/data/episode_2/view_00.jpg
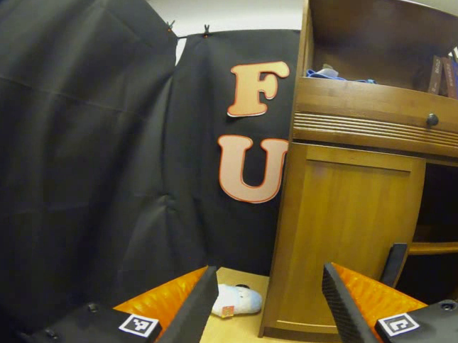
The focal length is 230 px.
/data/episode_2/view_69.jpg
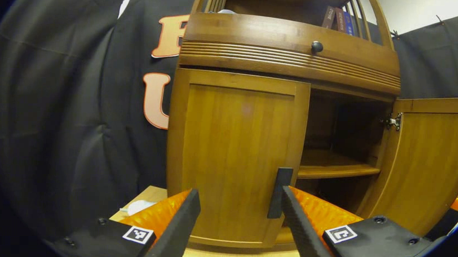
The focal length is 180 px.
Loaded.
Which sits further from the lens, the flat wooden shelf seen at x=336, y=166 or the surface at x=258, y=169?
flat wooden shelf seen at x=336, y=166

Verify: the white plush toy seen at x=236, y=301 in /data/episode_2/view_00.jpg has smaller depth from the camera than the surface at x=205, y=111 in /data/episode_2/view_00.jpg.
Yep.

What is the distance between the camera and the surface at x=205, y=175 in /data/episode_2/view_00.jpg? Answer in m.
1.10

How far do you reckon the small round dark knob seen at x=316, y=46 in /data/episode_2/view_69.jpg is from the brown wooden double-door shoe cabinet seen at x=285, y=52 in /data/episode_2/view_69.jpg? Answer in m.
0.07

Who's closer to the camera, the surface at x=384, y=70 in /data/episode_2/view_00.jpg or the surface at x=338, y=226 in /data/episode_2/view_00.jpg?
surface at x=338, y=226 in /data/episode_2/view_00.jpg

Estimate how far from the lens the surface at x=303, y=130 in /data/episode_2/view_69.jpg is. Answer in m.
0.35

